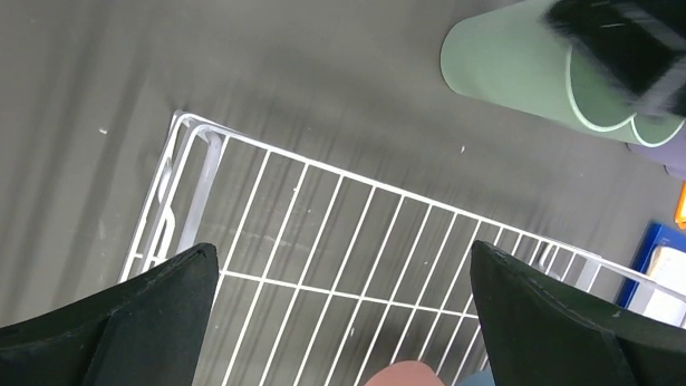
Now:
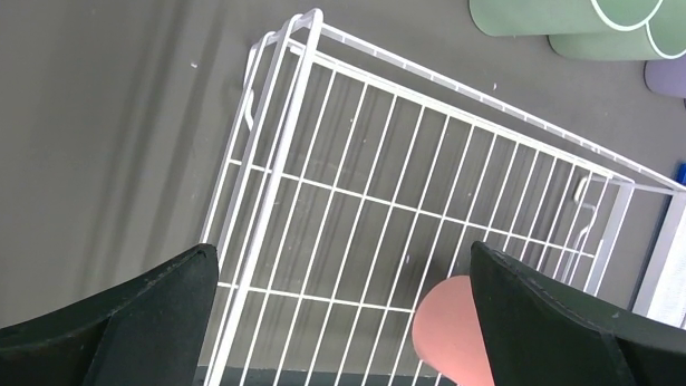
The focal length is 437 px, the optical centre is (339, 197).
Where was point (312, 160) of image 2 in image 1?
[247, 233]
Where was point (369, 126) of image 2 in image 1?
[315, 196]
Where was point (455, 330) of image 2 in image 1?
out of view
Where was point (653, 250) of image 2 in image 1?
hidden
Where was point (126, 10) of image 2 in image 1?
[14, 66]
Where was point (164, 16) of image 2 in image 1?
[65, 73]
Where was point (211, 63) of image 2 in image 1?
[124, 128]
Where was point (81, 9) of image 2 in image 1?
out of view
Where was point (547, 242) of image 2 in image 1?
hidden
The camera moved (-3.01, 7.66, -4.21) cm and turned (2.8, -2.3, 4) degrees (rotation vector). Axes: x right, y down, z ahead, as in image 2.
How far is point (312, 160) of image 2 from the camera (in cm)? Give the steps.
Match in image 1: (247, 233)
Lens distortion: small
Without the rotation = (247, 233) rotated by (-2.8, 2.3, -4) degrees = (268, 260)
Shift in y = 260 − 160 = 100 px
Pixels from centre = 260 − 197 = 63 px
Depth = (focal length × move down − pixels from centre × move ahead) ÷ shift = (437 × 7.66 − 63 × (-4.21)) ÷ 100 = (3347.42 − (-265.23)) ÷ 100 = 3612.65 ÷ 100 = 36.1 cm
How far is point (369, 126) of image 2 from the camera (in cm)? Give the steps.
Match in image 1: (315, 196)
Lens distortion: small
Without the rotation = (315, 196) rotated by (-2.8, 2.3, -4) degrees = (333, 218)
Shift in y = 218 − 126 = 92 px
Pixels from centre = 218 − 197 = 21 px
Depth = (focal length × move down − pixels from centre × move ahead) ÷ shift = (437 × 7.66 − 21 × (-4.21)) ÷ 92 = (3347.42 − (-88.41)) ÷ 92 = 3435.83 ÷ 92 = 37.3 cm
